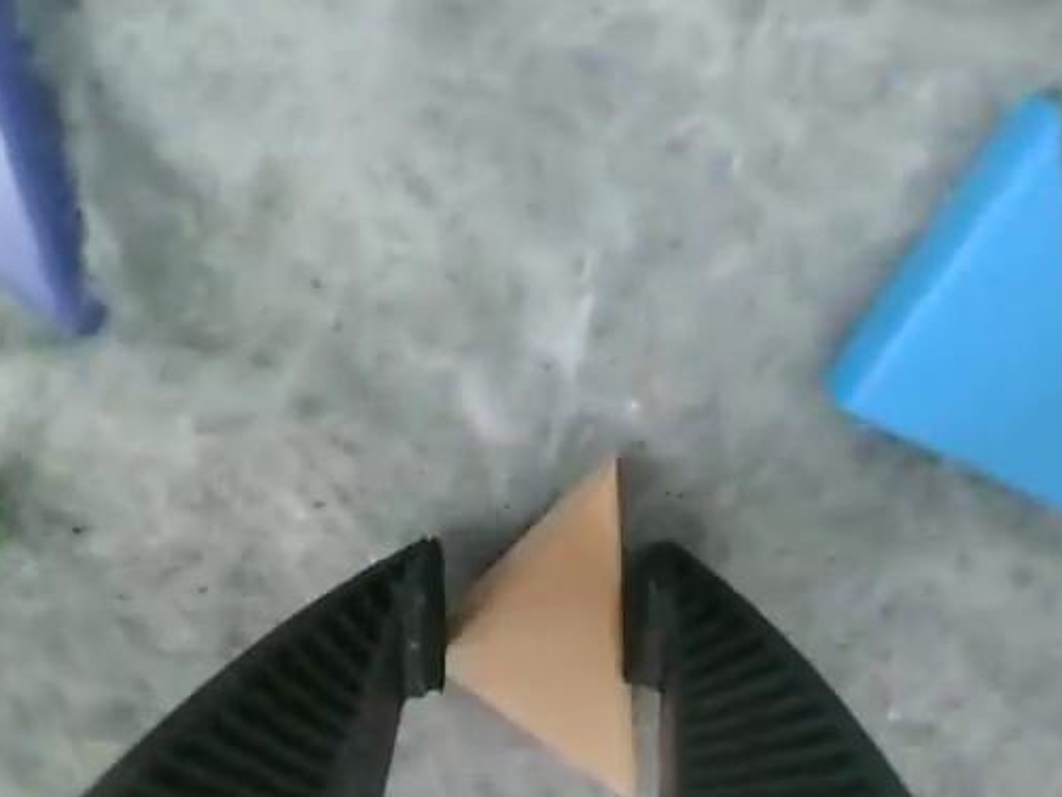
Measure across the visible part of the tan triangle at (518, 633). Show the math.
True size ≈ 2.3 cm
Opposite edges: (448, 638), (621, 628)
Size in pixels = √((621 − 448)² + (638 − 628)²) = 173 px
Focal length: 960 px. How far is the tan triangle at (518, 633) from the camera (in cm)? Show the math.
Depth = focal length × true size / size in pixels = 960 × 2.3 / 173 = 12.8 cm
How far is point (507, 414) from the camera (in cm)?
11.5
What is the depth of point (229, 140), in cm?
10.1
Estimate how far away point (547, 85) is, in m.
0.098
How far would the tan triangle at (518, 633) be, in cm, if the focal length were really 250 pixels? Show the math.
Depth = focal length × true size / size in pixels = 250 × 2.3 / 173 = 3.3 cm
